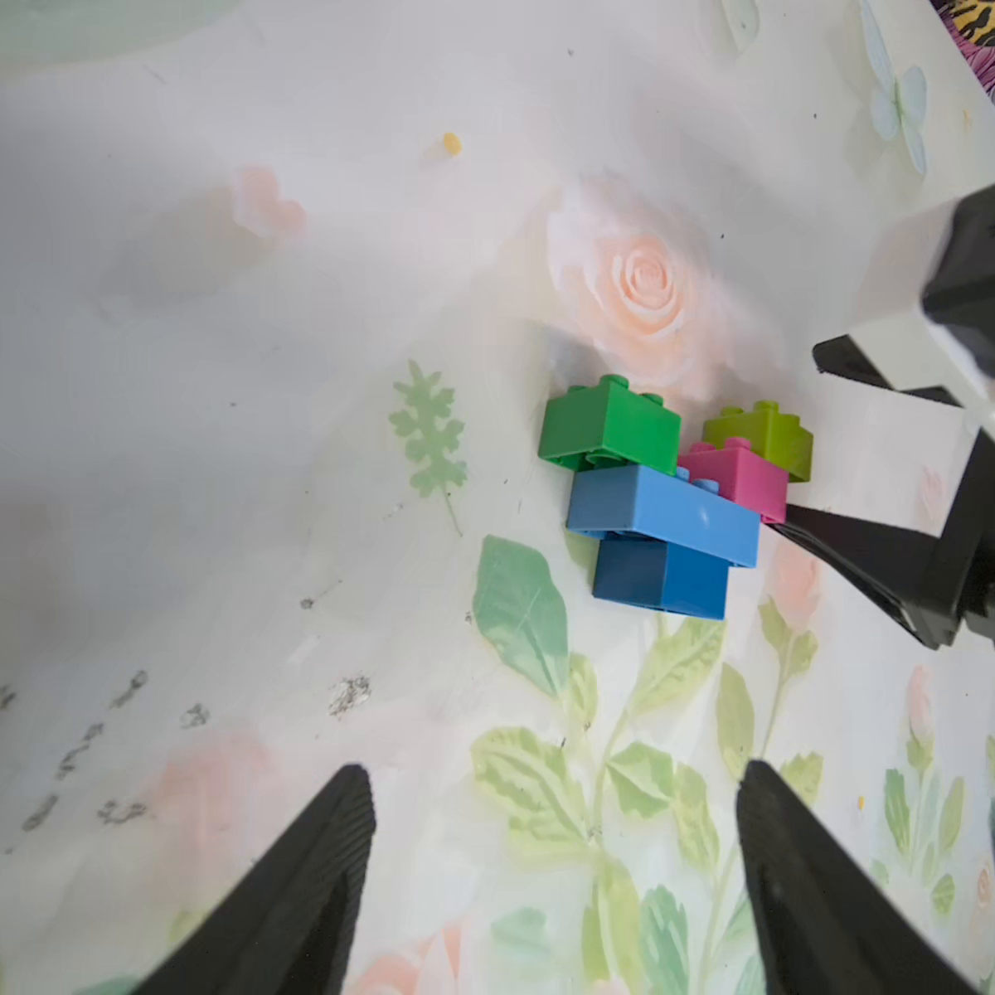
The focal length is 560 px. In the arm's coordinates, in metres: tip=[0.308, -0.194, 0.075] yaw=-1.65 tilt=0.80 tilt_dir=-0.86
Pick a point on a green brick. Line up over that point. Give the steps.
Green brick: at (607, 426)
Spot straight below the gripper: (405, 691)
Offset right in the picture ≈ 0.052 m
Offset up in the picture ≈ 0.070 m
Picture right, in the arm's axes = (cos(yaw), sin(yaw)) = (cos(-1.65), sin(-1.65)) = (-0.079, -0.997)
Picture up, in the arm's axes = (-sin(yaw), cos(yaw)) = (0.997, -0.079)
Move = offset right · picture right + offset up · picture up = 0.052 · (-0.079, -0.997) + 0.070 · (0.997, -0.079) = (0.066, -0.057) m
New position = tip + move = (0.308, -0.194) + (0.066, -0.057) = (0.374, -0.251) m
Length of the move = √(0.066² + (-0.057)²) = 0.087 m
Lined up to begin with (within 0.02 m)? 0.087 ≥ 0.02, so no
